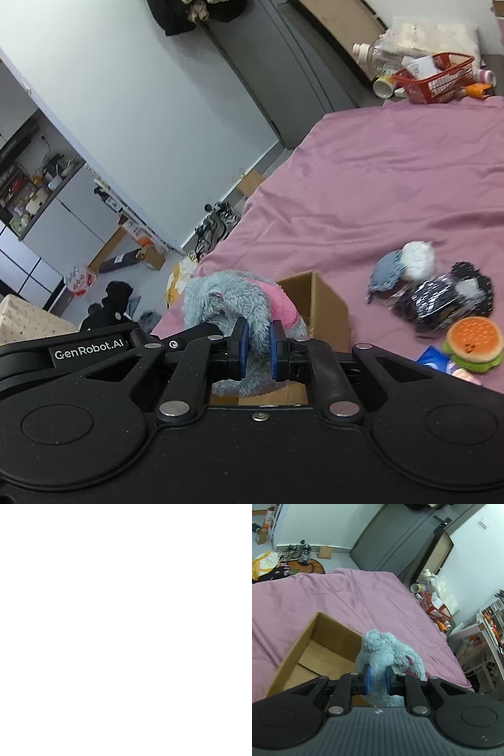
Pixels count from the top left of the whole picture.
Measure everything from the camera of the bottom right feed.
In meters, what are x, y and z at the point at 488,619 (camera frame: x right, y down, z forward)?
(0.697, -0.073, 0.711)

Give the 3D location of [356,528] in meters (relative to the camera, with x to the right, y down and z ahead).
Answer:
(-0.220, -1.075, 1.244)

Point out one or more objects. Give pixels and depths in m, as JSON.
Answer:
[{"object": "plush", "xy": [382, 651], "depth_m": 0.147}, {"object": "open box", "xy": [317, 640], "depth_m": 0.298}]

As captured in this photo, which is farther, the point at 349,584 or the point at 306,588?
the point at 349,584

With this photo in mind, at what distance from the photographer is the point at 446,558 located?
951 mm

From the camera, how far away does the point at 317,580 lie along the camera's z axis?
1.289 feet

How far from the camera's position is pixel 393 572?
1287 millimetres

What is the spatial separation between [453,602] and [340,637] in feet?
3.205

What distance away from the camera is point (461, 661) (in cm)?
90.9

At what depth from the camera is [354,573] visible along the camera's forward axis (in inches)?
20.98

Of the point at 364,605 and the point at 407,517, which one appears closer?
the point at 364,605

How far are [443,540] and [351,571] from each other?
0.676 m

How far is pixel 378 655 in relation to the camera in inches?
5.67

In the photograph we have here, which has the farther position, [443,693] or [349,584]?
[349,584]

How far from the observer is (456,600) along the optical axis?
1002mm

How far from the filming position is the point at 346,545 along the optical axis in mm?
1398

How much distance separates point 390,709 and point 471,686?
2.509 ft

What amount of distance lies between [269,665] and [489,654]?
1.239 m
